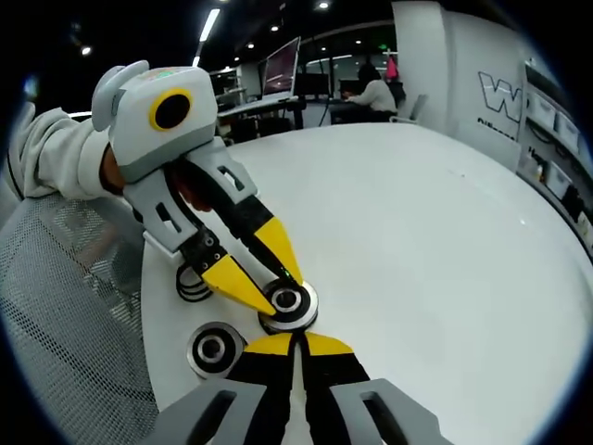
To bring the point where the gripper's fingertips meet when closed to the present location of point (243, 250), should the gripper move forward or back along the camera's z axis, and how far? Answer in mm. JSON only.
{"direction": "forward", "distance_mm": 64}

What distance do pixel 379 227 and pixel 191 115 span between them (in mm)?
200

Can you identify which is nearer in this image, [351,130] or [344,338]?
[344,338]

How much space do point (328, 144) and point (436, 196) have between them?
0.291 metres

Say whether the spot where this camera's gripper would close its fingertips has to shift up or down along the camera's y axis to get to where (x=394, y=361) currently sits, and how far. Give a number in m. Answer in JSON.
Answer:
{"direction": "down", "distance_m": 0.023}

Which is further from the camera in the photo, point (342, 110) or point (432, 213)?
point (342, 110)

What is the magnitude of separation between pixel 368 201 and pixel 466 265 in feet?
0.484

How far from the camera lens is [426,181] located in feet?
0.941

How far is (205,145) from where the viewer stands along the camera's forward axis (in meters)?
0.121

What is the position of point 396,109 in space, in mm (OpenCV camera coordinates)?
(1040, -1350, 1587)

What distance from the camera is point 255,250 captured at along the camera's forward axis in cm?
13.2

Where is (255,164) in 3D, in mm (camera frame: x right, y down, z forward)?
(-87, -141, 364)

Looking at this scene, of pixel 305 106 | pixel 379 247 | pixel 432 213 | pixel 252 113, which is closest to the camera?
pixel 379 247

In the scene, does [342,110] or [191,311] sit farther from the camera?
[342,110]

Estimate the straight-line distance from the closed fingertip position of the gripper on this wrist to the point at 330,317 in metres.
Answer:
0.020

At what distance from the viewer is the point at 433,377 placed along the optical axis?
8.4 centimetres

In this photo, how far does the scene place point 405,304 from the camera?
0.133m

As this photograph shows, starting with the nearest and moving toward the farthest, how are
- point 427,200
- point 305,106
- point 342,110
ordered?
1. point 427,200
2. point 305,106
3. point 342,110

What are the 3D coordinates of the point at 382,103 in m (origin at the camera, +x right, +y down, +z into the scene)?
(0.864, -1.376, 1.556)

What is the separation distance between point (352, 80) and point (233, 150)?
334.2cm

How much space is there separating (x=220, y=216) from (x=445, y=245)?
224mm

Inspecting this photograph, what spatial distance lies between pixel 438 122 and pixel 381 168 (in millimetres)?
2071

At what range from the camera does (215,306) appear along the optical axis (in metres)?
0.143

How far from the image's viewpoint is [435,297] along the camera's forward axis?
13.2 cm

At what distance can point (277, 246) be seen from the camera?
0.125 metres

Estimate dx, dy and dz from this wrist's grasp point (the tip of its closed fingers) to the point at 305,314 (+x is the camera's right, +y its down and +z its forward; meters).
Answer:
(0.000, -0.012, -0.009)

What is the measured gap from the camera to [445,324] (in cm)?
11.2
